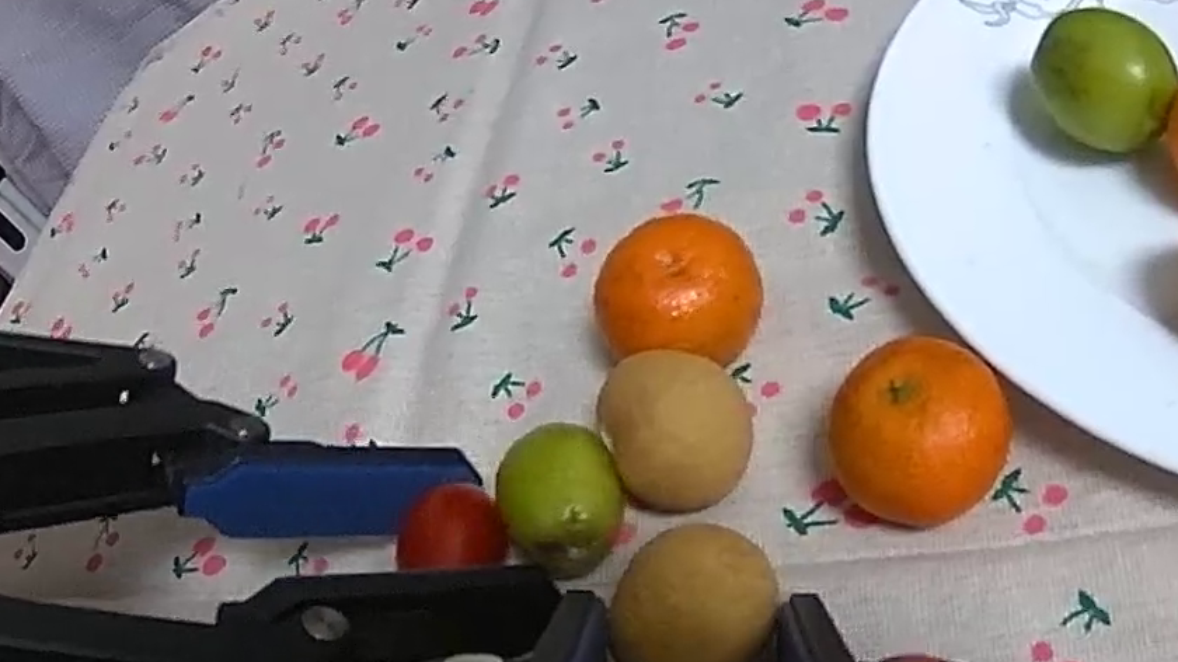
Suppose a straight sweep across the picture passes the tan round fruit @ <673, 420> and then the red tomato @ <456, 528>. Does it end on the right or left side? left
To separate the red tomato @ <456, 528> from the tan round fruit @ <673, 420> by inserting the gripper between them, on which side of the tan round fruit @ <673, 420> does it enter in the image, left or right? left
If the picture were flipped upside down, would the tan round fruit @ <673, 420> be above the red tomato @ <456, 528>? no
